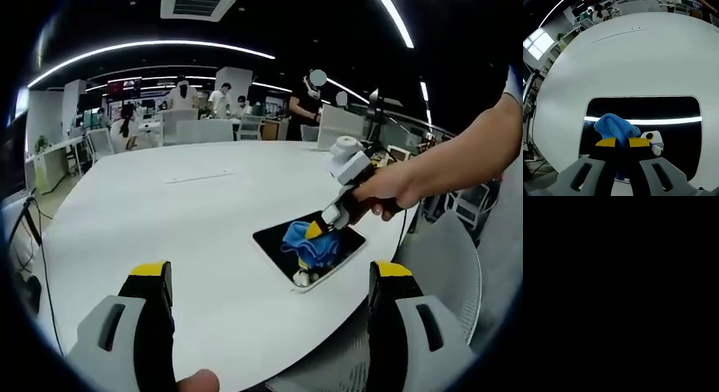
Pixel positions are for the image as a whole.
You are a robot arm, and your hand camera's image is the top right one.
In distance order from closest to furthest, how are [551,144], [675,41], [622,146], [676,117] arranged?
[622,146]
[676,117]
[551,144]
[675,41]

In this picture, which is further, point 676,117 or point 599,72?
point 599,72

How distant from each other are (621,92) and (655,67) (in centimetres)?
9.8

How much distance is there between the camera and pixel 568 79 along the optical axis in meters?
0.271

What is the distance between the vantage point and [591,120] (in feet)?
0.545

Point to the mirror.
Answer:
(666, 110)

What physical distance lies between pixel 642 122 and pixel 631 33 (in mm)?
350

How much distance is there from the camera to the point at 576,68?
0.286 m

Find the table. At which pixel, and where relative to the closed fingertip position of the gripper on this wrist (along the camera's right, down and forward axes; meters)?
[645, 57], offset (0.059, -0.162, 0.073)

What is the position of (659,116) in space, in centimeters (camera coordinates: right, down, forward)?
(6.3, 3.0, 13.0)

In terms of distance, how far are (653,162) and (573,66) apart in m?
0.391

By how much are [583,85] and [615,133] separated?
17.9cm

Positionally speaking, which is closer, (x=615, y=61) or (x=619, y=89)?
(x=619, y=89)

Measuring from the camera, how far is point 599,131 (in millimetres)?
119

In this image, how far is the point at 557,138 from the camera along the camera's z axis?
0.178 metres

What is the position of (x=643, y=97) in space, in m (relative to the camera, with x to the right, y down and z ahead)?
(0.041, 0.000, 0.152)

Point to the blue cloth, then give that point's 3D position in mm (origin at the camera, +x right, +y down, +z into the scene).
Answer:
(615, 125), at (-7, 36, 106)

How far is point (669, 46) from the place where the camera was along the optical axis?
19.6 cm

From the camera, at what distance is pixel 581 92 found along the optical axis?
21.6 cm

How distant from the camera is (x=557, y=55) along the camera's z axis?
10.689ft
